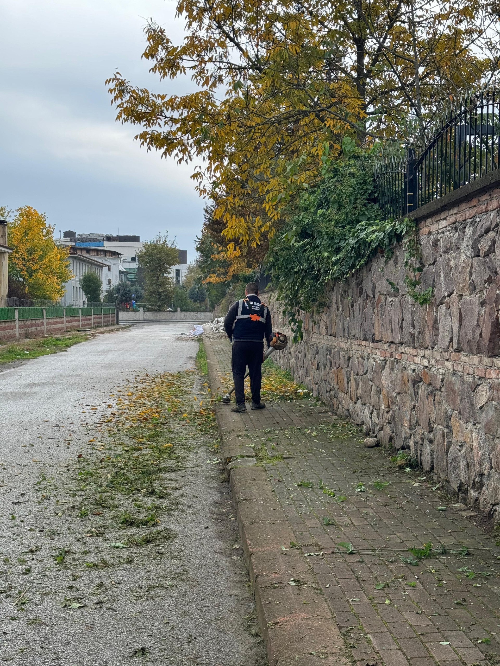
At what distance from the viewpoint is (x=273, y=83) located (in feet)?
36.9

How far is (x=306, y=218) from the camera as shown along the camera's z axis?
1047cm

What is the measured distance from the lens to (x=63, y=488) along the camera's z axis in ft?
21.2

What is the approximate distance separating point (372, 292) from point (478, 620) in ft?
17.2

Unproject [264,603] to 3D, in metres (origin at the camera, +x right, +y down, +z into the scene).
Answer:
(0.08, 1.43, 3.62)

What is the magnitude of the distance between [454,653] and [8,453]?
6.04 metres

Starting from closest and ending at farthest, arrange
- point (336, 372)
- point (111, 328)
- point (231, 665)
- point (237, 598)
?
point (231, 665), point (237, 598), point (336, 372), point (111, 328)

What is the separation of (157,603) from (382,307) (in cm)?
471

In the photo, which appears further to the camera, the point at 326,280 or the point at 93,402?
the point at 93,402

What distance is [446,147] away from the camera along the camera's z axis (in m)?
5.95

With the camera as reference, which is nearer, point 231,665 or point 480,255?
point 231,665

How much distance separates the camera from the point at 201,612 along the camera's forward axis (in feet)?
12.7

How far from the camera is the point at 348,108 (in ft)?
40.5

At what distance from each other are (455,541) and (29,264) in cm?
5795

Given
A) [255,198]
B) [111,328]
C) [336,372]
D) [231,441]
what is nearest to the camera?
[231,441]

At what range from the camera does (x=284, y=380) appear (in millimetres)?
14242

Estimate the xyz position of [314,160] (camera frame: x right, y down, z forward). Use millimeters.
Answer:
(1285, -3455, 13734)

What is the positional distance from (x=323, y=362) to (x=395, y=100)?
629cm

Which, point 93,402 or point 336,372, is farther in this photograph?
point 93,402

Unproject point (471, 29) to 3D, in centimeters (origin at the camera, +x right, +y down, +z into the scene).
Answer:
(408, -560, 1262)

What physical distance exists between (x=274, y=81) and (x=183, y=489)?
7.15 metres

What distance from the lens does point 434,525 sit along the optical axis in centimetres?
483

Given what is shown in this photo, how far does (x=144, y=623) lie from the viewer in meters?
3.71
